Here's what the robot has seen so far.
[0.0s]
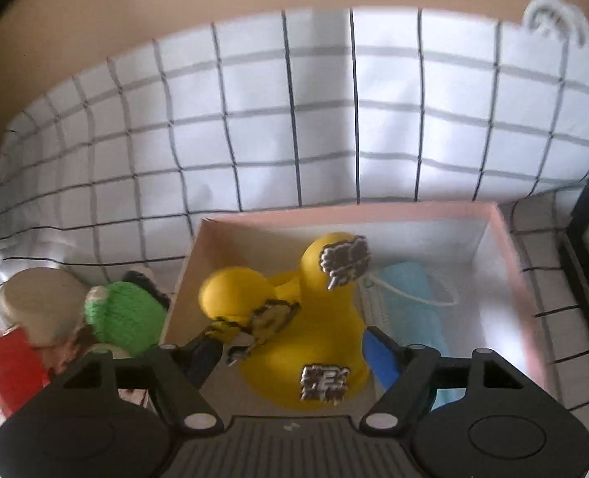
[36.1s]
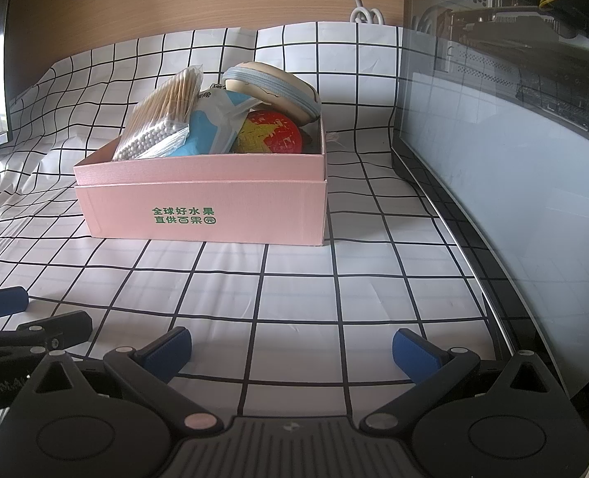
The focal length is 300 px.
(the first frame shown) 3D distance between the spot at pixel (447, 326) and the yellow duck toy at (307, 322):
96 mm
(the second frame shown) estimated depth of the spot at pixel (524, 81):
110 mm
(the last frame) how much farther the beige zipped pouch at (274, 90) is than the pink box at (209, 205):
37 mm
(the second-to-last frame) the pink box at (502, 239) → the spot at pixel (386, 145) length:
107 mm
